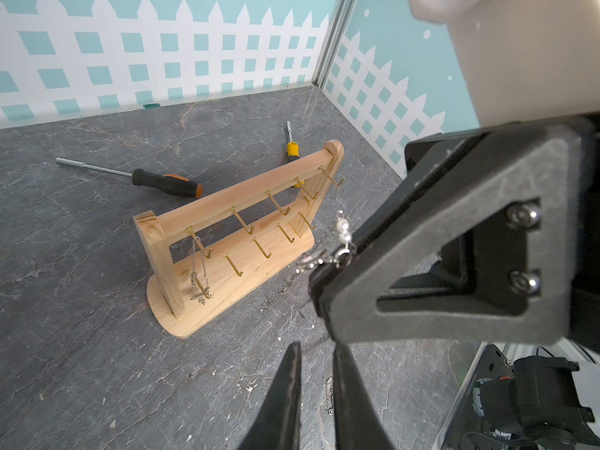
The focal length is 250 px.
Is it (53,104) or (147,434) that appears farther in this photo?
(53,104)

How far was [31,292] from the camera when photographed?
12.18 inches

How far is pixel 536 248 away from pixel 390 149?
69.1 centimetres

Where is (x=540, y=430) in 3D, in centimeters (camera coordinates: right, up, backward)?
(29.4, -23.4, -29.3)

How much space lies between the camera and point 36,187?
0.367m

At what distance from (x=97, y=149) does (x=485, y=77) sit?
520mm

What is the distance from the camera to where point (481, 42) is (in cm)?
8.5

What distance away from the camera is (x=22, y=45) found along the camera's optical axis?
1.234 ft

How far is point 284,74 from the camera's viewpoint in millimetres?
708

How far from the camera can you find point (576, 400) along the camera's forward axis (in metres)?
0.274

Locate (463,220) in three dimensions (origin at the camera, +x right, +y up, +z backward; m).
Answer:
(0.047, 0.001, -0.068)

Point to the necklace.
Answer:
(342, 233)

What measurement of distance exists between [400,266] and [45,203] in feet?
1.543

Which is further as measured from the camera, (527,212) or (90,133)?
(90,133)

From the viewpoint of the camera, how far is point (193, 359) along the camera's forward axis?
1.050 feet

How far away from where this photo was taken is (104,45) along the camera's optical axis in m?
0.428

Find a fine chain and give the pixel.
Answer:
(199, 268)

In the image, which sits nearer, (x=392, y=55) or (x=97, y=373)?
(x=97, y=373)

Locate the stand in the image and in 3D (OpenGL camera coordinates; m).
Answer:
(249,192), at (-0.047, 0.030, -0.244)

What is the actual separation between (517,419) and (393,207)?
432 mm
